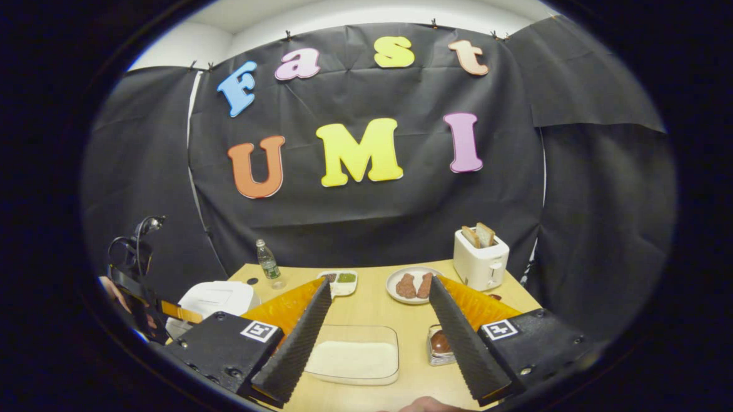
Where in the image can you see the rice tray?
(354,358)

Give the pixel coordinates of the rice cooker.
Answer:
(214, 299)

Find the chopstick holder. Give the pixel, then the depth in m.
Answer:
(439, 344), 0.301 m

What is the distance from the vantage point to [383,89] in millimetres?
753

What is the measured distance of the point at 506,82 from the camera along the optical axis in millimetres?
648

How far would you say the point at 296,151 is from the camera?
80.8 cm

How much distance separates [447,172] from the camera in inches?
31.89

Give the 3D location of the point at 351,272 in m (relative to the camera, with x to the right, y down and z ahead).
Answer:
(-0.061, 0.290, 0.735)

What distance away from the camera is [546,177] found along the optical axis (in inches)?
27.77

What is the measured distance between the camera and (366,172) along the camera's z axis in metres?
0.844

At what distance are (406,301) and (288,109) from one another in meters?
0.982

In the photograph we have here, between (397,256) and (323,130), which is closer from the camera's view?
(323,130)

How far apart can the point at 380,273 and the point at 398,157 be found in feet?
1.785

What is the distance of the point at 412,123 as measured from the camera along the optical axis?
78.6cm

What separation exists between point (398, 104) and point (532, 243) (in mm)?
1092

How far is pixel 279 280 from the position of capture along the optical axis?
648 millimetres

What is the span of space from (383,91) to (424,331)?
3.323 feet

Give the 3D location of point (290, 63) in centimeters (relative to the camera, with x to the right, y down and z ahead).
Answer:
(-39.8, -81.1, 70.2)

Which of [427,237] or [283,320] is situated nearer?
[283,320]

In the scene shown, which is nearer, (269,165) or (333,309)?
(333,309)
